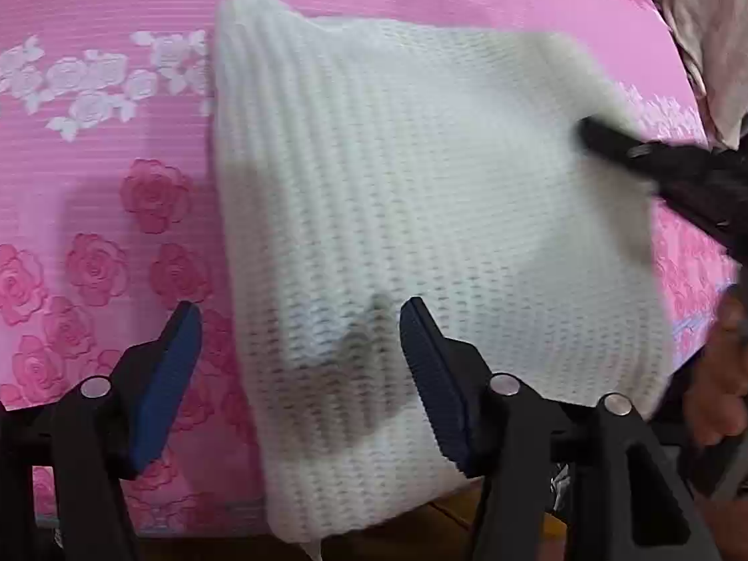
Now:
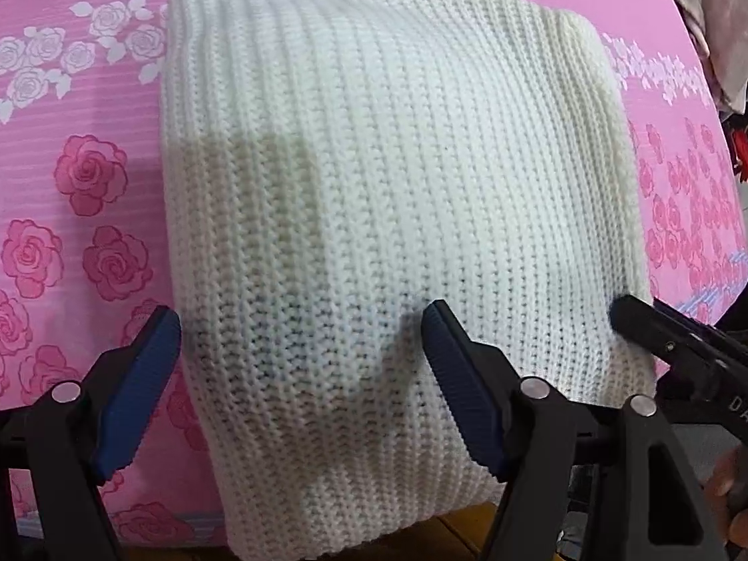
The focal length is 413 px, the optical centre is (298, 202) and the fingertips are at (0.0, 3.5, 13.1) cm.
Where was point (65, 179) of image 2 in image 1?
[131, 199]
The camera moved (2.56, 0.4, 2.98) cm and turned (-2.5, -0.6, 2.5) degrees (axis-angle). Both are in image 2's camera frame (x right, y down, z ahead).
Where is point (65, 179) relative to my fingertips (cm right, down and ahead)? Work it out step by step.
Same point in image 1: (131, 199)
Lens distortion: too large to triangulate
Estimated depth: about 17.1 cm
Right of the camera: about -10.9 cm
Down from the camera: about -1.1 cm
Offset = (right, down, depth) - fingertips = (-10.9, -1.1, 17.1) - (0.0, 3.5, 13.1) = (-10.9, -4.6, 4.0) cm
Would closing now pinch that exact spot? no
